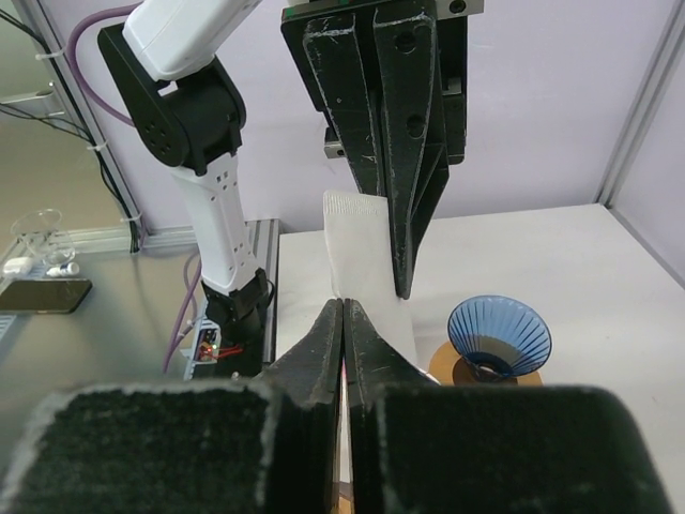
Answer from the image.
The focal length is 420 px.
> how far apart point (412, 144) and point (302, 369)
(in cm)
Approx. 12.1 centimeters.
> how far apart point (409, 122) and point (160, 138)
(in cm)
Approx. 30.8 centimeters.
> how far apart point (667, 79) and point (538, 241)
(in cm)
Approx. 35.0 centimeters.
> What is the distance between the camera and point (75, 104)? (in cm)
Approx. 69.8 centimeters.
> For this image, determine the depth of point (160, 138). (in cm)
Approx. 39.5 centimeters.
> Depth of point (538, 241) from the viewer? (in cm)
Approx. 82.0 centimeters.
